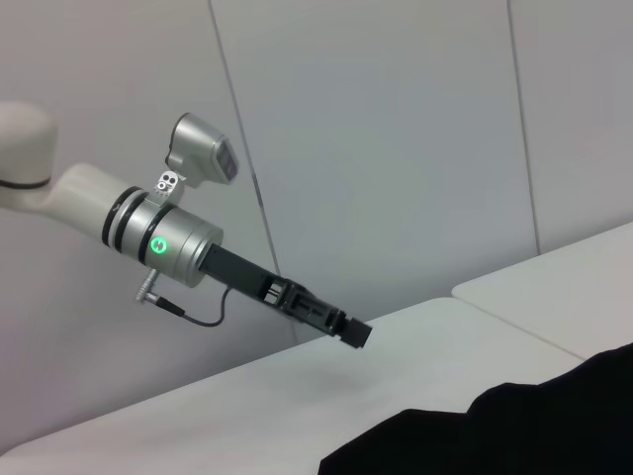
Input: Say which is nearer to the lens: pixel (391, 241) or pixel (73, 41).
Output: pixel (73, 41)
Input: Tell me the distance from the viewpoint to pixel (386, 394). Roughly is fine.
Output: 62 cm
Input: I'd like the distance from the camera to pixel (585, 207). Roughly is fine.
Output: 93 cm
Input: Can you measure pixel (163, 394) to pixel (408, 332)? Roughly is fine.
Output: 31 cm
Input: how far away is pixel (408, 332) from the camera in this shot
Roughly is fine.
Output: 75 cm
Input: depth from camera for pixel (154, 402)
Roughly is fine.
Output: 73 cm
